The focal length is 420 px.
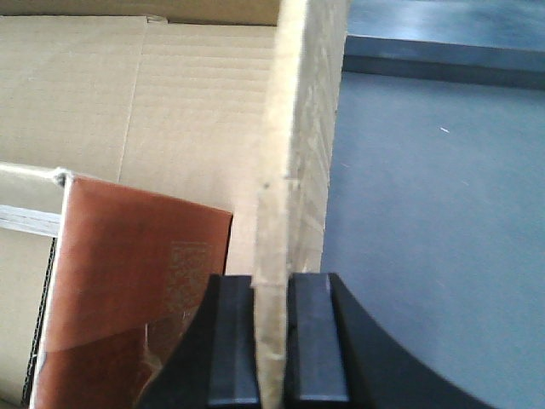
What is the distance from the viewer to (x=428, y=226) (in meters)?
0.581

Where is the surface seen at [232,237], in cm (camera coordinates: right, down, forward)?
(-2.7, 3.2, 28.3)

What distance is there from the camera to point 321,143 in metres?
0.143

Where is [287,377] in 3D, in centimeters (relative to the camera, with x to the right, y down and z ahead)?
(0.3, 3.6, 8.0)

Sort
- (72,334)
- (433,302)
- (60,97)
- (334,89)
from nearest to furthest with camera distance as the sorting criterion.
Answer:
1. (72,334)
2. (334,89)
3. (60,97)
4. (433,302)

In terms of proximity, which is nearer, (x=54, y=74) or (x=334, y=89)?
(x=334, y=89)

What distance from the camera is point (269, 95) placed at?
3.48 inches

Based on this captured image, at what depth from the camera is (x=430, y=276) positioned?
0.548m

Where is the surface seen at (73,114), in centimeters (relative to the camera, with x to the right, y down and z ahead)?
(-15.0, -5.7, 31.9)

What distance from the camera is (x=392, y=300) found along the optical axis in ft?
1.769

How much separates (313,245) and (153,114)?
0.194 metres

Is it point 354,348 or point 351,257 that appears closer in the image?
point 354,348

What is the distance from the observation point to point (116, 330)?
153 millimetres

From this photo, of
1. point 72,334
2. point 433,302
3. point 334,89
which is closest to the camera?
point 72,334

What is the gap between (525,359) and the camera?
0.483 m

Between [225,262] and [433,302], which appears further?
[433,302]

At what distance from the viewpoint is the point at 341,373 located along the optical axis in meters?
0.078

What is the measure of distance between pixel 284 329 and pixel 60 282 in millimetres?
74

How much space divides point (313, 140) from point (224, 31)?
22.1 centimetres

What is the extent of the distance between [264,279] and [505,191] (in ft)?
1.989

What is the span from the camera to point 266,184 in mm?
84

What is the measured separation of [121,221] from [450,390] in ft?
0.370

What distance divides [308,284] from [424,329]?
0.480 meters
